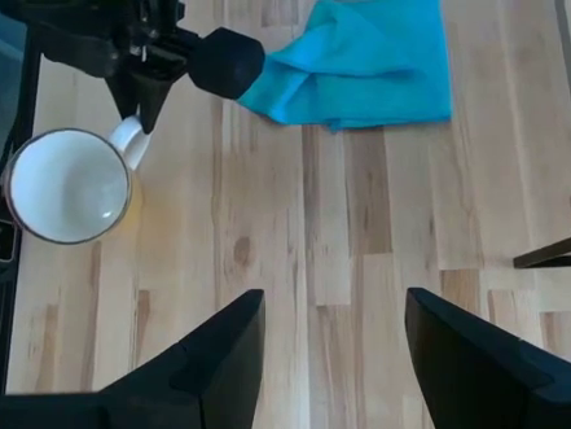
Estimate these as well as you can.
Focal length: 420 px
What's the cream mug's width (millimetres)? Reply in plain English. About 102 mm, judging by the image.
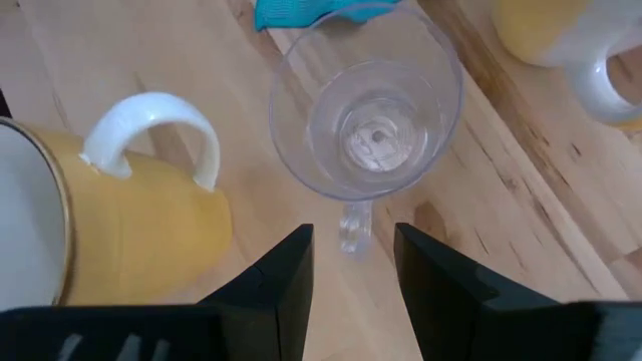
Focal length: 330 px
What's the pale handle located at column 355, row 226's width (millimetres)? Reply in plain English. About 18 mm, judging by the image.
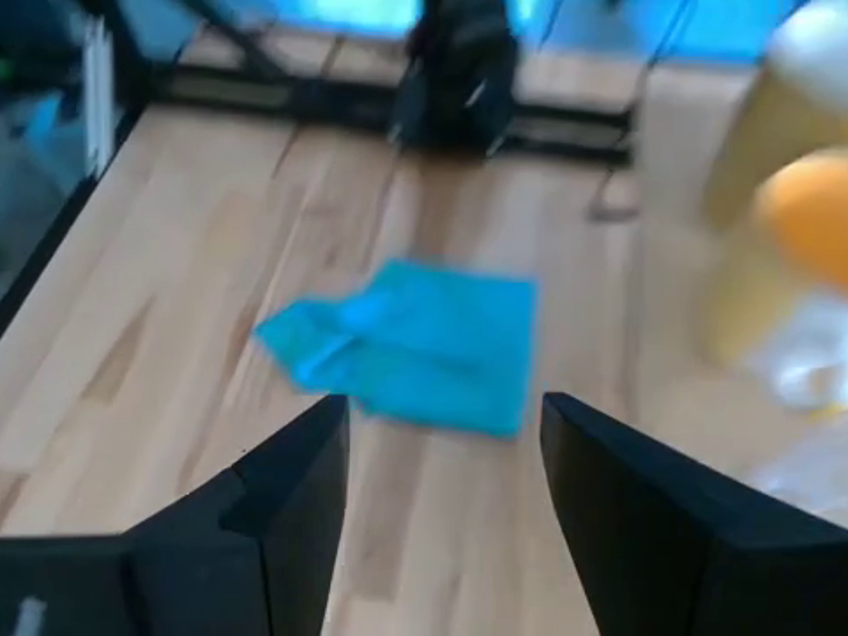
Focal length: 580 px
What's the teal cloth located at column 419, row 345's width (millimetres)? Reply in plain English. About 136 mm, judging by the image.
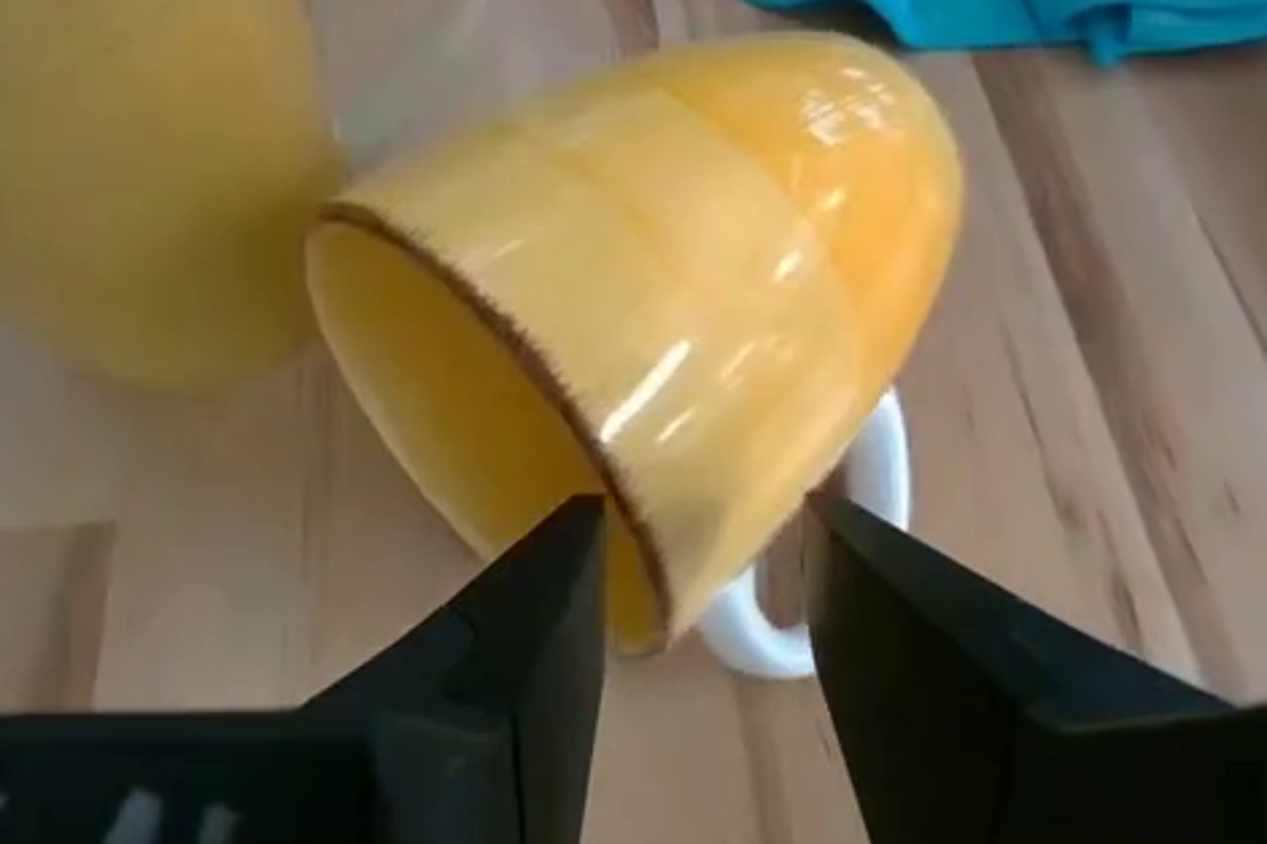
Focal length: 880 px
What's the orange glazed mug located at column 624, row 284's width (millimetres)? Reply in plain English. About 69 mm, judging by the image.
